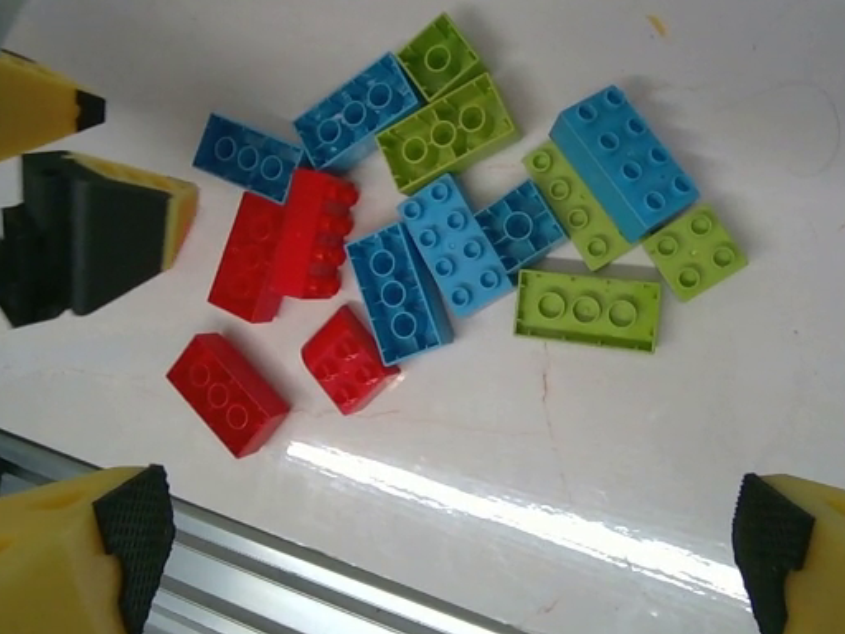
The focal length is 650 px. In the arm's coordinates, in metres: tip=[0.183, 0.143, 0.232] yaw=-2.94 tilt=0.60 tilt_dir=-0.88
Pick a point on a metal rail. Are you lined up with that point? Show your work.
Metal rail: pixel (299, 583)
Spot straight below the gripper: (596, 367)
Error right in the picture: about -0.159 m
Error up in the picture: about -0.123 m
Picture right, in the arm's axes = (cos(yaw), sin(yaw)) = (cos(-2.94), sin(-2.94)) = (-0.980, -0.200)
Picture up, in the arm's axes = (-sin(yaw), cos(yaw)) = (0.200, -0.980)
Move = error right * picture right + error up * picture up = -0.159 * (-0.980, -0.200) + (-0.123) * (0.200, -0.980) = (0.131, 0.152) m
Target = tip + move = (0.183, 0.143) + (0.131, 0.152) = (0.314, 0.295) m
Distance to move = sqrt(0.131^2 + 0.152^2) = 0.201 m
Lined up (within 0.02 m)? 0.201 >= 0.02, so no
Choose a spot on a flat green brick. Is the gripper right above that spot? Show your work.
Flat green brick: pixel (588, 311)
Spot straight below the gripper: (596, 367)
Error right in the picture: about -0.003 m
Error up in the picture: about 0.026 m
Picture right, in the arm's axes = (cos(yaw), sin(yaw)) = (cos(-2.94), sin(-2.94)) = (-0.980, -0.200)
Picture up, in the arm's axes = (-sin(yaw), cos(yaw)) = (0.200, -0.980)
Move = error right * picture right + error up * picture up = -0.003 * (-0.980, -0.200) + 0.026 * (0.200, -0.980) = (0.008, -0.025) m
Target = tip + move = (0.183, 0.143) + (0.008, -0.025) = (0.191, 0.118) m
Distance to move = sqrt(0.008^2 + (-0.025)^2) = 0.026 m
Lined up (within 0.02 m)? 0.026 >= 0.02, so no
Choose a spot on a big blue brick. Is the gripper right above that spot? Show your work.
Big blue brick: pixel (624, 162)
Spot straight below the gripper: (596, 367)
Error right in the picture: about 0.016 m
Error up in the picture: about 0.088 m
Picture right, in the arm's axes = (cos(yaw), sin(yaw)) = (cos(-2.94), sin(-2.94)) = (-0.980, -0.200)
Picture up, in the arm's axes = (-sin(yaw), cos(yaw)) = (0.200, -0.980)
Move = error right * picture right + error up * picture up = 0.016 * (-0.980, -0.200) + 0.088 * (0.200, -0.980) = (0.002, -0.089) m
Target = tip + move = (0.183, 0.143) + (0.002, -0.089) = (0.185, 0.054) m
Distance to move = sqrt(0.002^2 + (-0.089)^2) = 0.089 m
Lined up (within 0.02 m)? 0.089 >= 0.02, so no
